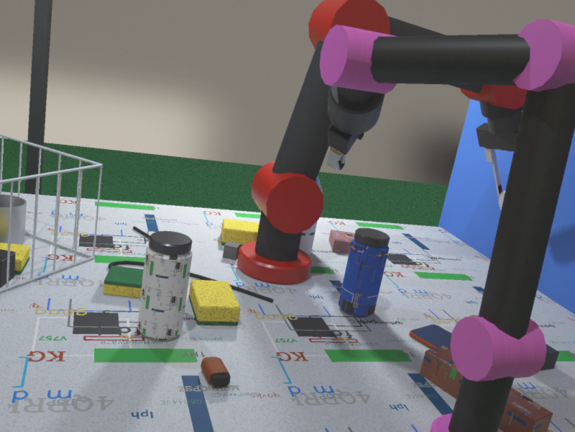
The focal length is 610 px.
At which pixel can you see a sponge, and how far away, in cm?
(213, 303), 93.3 cm

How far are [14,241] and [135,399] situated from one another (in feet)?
1.64

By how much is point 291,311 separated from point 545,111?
22.04 inches

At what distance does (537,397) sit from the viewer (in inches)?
35.13

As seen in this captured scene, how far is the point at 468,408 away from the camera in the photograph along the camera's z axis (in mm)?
679

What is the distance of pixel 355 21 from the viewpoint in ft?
3.36

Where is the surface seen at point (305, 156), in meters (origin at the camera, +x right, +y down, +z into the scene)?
(0.032, -0.107, 1.094)

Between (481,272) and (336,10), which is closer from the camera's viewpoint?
(336,10)

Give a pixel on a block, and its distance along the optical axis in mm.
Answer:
[231, 250], 1206 mm

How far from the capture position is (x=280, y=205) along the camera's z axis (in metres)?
1.09

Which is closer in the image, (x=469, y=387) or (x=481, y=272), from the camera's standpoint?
(x=469, y=387)

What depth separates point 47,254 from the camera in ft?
3.54

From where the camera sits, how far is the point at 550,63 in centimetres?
58.0

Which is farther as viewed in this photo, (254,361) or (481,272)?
(481,272)

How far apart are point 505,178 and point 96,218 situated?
37.97 inches

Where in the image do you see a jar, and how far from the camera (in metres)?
[364, 272], 1.024 metres

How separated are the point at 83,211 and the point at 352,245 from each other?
636 mm

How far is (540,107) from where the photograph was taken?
60.6 cm

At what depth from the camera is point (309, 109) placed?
1.08 meters

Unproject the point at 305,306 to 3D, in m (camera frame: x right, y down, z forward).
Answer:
(0.031, 0.157, 1.058)
